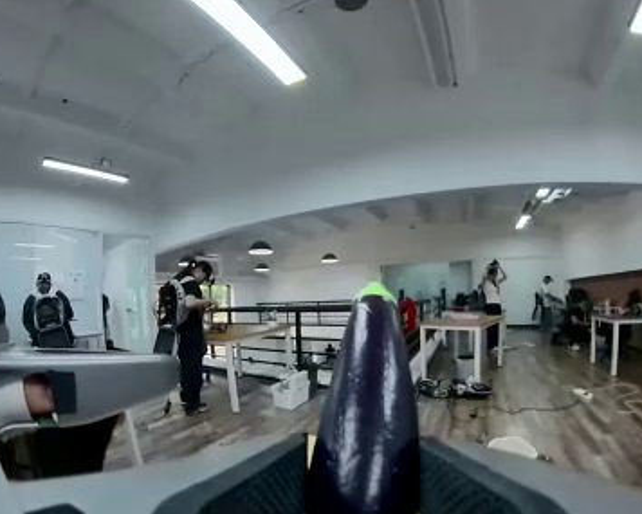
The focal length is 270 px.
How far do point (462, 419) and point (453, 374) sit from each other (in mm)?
1451

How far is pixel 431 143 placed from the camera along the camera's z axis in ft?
9.620

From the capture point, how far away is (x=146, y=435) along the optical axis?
2.011m

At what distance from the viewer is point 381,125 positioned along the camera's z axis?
10.744ft

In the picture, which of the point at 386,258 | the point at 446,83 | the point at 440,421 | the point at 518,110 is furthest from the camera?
the point at 386,258

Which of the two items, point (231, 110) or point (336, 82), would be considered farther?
point (231, 110)

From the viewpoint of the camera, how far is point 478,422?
6.005ft

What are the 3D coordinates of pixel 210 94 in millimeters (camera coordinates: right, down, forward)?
(-1558, -2250, 3522)

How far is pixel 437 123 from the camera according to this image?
2.924m

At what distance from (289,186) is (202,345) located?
92.19 inches

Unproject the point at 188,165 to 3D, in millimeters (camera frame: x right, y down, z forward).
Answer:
(-2594, -1826, 5165)

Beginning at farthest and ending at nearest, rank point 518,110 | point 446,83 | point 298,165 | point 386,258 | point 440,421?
point 386,258
point 298,165
point 446,83
point 518,110
point 440,421

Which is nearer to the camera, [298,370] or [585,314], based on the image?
[298,370]

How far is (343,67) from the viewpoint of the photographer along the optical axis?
3.032 m

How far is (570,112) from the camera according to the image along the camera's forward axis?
215.9 centimetres

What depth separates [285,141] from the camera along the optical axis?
13.053ft

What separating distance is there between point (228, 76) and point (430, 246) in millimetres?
5079

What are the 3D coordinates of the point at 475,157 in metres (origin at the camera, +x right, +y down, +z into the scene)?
(1.647, -1.150, 2.662)

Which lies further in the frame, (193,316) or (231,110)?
(231,110)

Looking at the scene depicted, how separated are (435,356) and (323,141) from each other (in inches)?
158.43

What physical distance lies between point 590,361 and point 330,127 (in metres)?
5.408

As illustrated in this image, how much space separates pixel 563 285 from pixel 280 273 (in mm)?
7050

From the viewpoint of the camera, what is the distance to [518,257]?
5422mm
